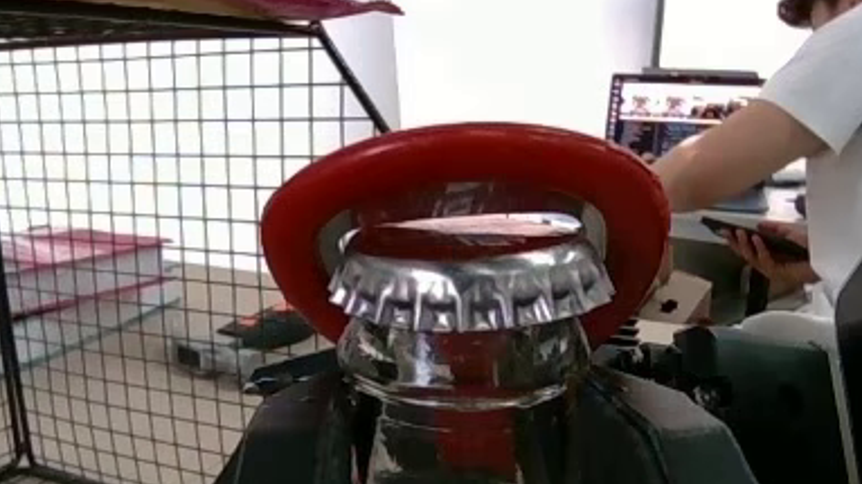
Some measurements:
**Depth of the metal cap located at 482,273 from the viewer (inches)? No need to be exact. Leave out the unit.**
3

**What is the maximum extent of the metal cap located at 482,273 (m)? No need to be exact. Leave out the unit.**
0.03

